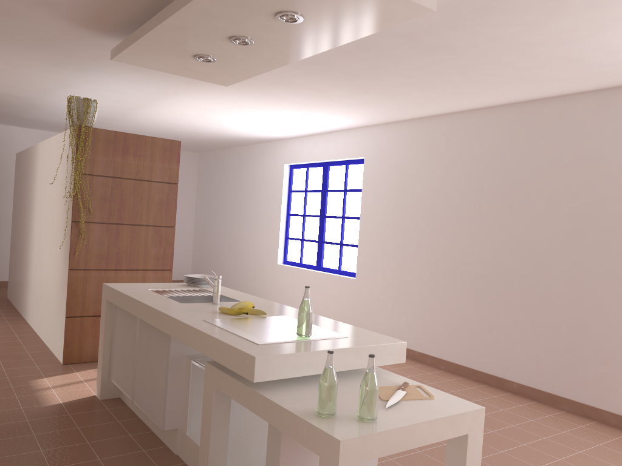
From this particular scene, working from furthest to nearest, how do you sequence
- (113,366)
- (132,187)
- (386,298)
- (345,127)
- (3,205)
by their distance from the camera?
1. (3,205)
2. (345,127)
3. (386,298)
4. (132,187)
5. (113,366)

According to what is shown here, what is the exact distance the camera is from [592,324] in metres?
4.08

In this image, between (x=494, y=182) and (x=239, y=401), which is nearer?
(x=239, y=401)

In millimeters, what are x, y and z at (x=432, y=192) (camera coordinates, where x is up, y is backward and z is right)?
(407, -5426, 1227)

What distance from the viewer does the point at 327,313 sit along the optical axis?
673 cm

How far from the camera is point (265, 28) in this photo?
292 cm

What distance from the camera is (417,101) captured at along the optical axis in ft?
16.1

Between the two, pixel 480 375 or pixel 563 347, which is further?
pixel 480 375

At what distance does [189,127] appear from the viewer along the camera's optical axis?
7.21 metres

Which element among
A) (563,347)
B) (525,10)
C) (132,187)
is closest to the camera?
(525,10)

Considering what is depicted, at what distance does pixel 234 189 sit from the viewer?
29.2 ft

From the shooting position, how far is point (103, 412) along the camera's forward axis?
350 cm

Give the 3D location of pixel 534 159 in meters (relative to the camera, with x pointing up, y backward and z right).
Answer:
(0.62, -4.54, 1.88)

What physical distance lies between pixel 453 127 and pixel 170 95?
2.81m

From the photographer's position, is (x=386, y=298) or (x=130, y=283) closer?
(x=130, y=283)

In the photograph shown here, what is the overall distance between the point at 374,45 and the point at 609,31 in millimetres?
1339

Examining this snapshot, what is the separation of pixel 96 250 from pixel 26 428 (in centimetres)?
174

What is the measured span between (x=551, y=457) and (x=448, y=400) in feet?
5.21

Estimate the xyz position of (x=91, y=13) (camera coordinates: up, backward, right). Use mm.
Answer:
(1329, -3261, -1329)

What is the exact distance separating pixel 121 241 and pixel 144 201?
0.41 meters

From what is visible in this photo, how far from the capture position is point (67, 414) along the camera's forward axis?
3.42 m

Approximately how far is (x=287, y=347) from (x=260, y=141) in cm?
610

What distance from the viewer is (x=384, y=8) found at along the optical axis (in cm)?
254
